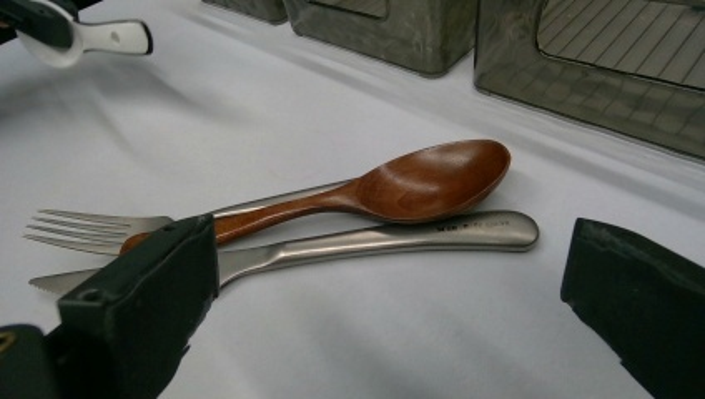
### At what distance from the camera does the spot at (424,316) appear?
Roughly 13.3 centimetres from the viewpoint.

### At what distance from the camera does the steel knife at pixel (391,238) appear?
Roughly 15.1 centimetres from the viewpoint.

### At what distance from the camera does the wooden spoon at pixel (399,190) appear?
Roughly 15.2 centimetres from the viewpoint.

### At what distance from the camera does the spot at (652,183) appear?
Roughly 14.8 centimetres from the viewpoint.

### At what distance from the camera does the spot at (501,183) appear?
Roughly 16.4 centimetres from the viewpoint.

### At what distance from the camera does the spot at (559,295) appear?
Roughly 12.8 centimetres from the viewpoint.

